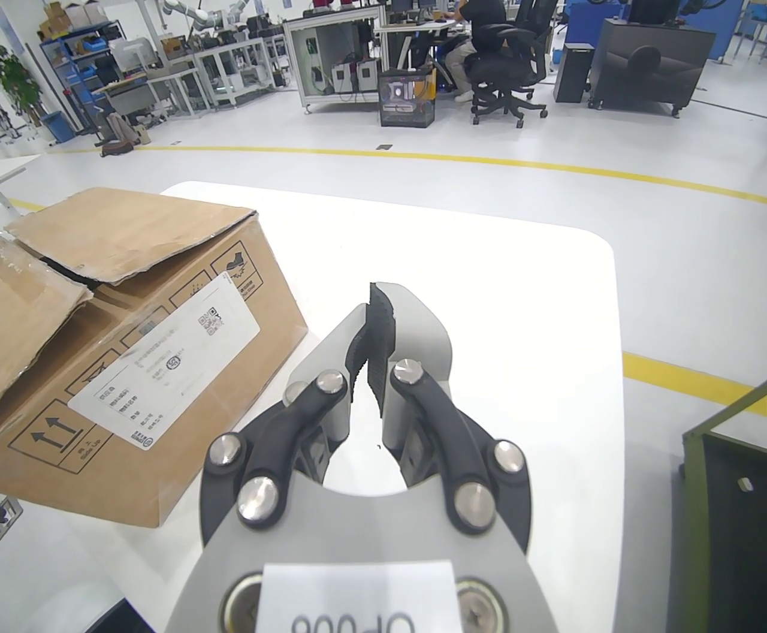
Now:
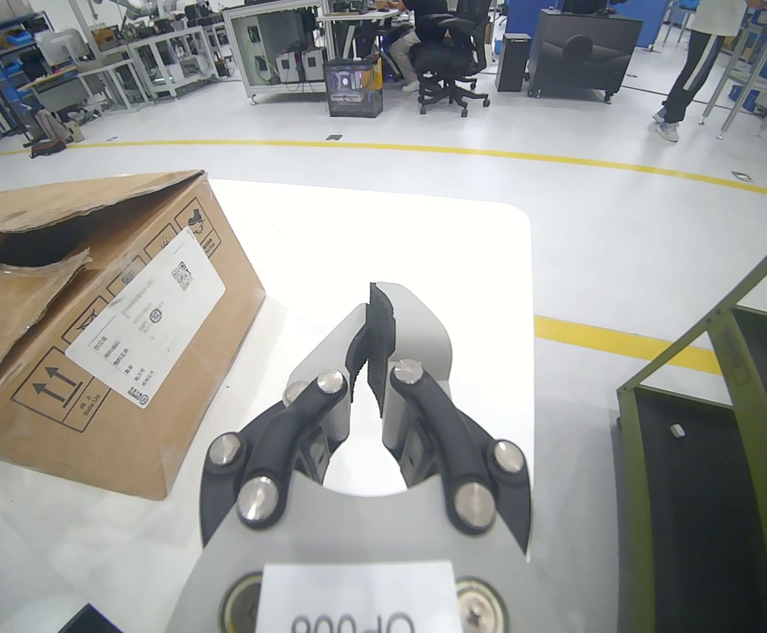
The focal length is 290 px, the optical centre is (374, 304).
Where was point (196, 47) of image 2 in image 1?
[256, 57]
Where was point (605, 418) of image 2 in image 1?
[666, 464]
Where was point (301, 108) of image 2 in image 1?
[353, 118]
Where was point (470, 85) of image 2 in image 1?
[526, 95]
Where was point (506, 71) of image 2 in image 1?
[565, 81]
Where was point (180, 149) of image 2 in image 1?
[238, 155]
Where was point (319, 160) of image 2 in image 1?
[368, 170]
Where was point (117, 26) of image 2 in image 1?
[184, 36]
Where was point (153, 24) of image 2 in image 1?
[217, 35]
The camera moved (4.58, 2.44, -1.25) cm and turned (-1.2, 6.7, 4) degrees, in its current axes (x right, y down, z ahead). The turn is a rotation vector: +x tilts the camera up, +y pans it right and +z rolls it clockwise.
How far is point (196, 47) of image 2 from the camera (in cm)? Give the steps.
Match in image 1: (256, 57)
Lens distortion: too large to triangulate
Estimated depth ≈ 403.2 cm
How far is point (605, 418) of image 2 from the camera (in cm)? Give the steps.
Match in image 1: (666, 464)
Lens distortion: too large to triangulate
Estimated depth ≈ 78.4 cm
